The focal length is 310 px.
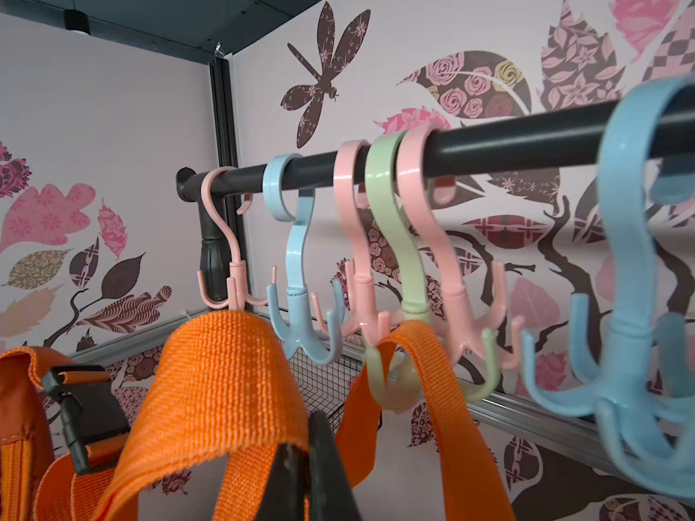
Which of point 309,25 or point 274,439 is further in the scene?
point 309,25

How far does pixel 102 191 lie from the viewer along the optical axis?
1.560 ft

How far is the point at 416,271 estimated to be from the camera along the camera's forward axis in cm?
17.3

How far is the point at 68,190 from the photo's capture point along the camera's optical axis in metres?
0.44

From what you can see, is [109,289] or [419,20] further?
[109,289]

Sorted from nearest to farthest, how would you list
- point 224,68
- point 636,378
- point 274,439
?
point 274,439
point 636,378
point 224,68

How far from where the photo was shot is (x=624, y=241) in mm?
113

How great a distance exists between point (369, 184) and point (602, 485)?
1.512ft

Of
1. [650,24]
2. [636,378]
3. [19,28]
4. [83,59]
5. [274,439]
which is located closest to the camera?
[274,439]

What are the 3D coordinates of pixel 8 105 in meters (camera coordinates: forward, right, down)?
(0.375, -0.477, -0.204)

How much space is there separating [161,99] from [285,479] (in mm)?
664

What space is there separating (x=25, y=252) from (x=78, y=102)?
9.16 inches

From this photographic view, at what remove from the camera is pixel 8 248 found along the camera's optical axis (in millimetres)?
388

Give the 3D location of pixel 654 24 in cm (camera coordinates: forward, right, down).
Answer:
(29.8, 25.7, -18.7)

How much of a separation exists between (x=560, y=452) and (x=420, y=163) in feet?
1.35

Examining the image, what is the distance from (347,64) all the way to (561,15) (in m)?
0.26

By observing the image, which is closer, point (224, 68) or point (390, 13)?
point (390, 13)

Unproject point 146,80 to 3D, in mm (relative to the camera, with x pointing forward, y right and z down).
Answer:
(514, -365, -304)

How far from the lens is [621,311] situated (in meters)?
0.13

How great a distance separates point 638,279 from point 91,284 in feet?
2.09

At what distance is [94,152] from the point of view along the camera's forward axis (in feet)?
1.51

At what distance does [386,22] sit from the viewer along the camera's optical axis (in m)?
0.42

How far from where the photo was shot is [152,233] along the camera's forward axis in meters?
0.55
